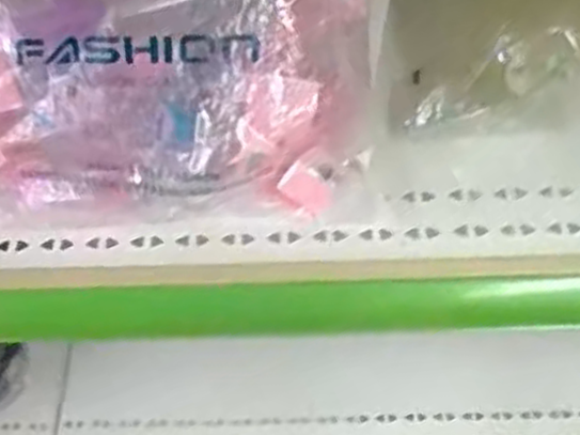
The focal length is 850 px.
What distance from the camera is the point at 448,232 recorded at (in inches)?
18.16

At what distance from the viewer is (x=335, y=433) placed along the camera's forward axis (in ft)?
2.400

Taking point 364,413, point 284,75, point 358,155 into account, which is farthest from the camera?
point 364,413

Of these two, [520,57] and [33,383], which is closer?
[520,57]

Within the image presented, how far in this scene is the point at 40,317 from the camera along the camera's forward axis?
1.497ft

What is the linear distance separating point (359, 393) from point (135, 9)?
16.97 inches

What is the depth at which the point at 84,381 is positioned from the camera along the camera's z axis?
76.6 cm

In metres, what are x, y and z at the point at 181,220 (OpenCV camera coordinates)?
(-0.059, 0.002, 0.458)

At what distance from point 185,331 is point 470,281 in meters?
0.155

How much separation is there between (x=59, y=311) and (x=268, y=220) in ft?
0.405

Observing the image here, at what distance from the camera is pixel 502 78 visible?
474 mm

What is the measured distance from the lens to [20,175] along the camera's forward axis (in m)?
0.458

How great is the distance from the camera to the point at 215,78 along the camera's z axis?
0.422 metres

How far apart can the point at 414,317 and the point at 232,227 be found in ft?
0.363

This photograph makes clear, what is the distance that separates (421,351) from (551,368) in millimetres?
124

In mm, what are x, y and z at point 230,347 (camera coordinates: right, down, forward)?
(-54, 118, 763)

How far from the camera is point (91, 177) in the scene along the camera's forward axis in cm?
45.2

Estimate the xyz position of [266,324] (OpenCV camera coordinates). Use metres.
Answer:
(-0.013, 0.058, 0.459)

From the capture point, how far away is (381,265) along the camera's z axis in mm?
443

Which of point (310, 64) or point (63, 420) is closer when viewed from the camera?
point (310, 64)

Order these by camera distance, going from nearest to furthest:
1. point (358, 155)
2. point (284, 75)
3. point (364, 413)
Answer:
point (284, 75) → point (358, 155) → point (364, 413)

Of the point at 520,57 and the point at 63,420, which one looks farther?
the point at 63,420

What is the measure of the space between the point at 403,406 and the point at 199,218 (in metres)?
0.359
